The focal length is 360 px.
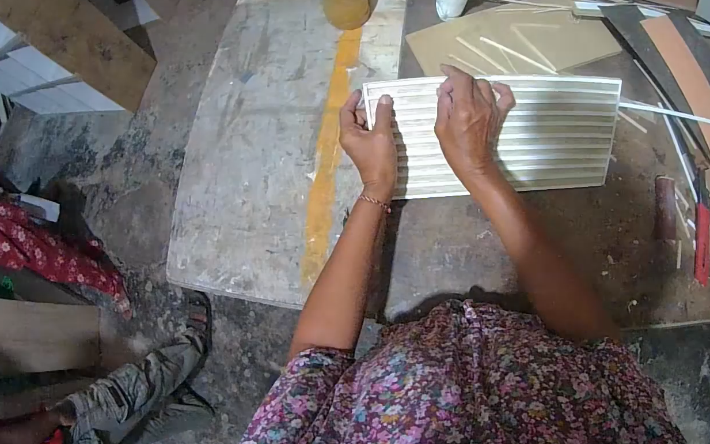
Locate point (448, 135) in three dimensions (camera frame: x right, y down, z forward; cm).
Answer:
(9.8, -9.3, 36.0)

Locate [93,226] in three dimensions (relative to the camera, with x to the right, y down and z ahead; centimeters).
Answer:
(-178.4, 5.5, 191.4)

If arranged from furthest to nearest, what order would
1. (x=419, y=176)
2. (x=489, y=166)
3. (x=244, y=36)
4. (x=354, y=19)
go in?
(x=244, y=36) → (x=354, y=19) → (x=419, y=176) → (x=489, y=166)

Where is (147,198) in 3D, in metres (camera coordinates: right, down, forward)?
(-1.202, -0.117, 1.784)

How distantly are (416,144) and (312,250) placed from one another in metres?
0.244

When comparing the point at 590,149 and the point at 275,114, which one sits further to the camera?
the point at 275,114

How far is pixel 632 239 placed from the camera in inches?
16.30

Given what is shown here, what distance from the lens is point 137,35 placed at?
6.010 ft

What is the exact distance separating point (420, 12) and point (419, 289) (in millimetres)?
481

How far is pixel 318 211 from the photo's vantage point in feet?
1.914

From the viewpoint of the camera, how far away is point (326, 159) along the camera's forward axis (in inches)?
23.54

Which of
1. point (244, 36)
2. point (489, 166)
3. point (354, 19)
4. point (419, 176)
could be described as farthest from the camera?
point (244, 36)

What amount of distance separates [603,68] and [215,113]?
75.7 cm

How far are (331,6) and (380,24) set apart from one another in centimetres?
10.8

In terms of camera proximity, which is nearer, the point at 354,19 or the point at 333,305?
the point at 333,305

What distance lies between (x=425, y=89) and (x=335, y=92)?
262 mm

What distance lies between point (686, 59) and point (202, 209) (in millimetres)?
968

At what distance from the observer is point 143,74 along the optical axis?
72.45 inches

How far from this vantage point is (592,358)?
0.237 metres

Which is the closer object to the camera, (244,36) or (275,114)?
(275,114)

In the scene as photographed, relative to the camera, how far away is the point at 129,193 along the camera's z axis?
6.058ft

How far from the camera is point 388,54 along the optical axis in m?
0.609

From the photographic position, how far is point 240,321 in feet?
4.932
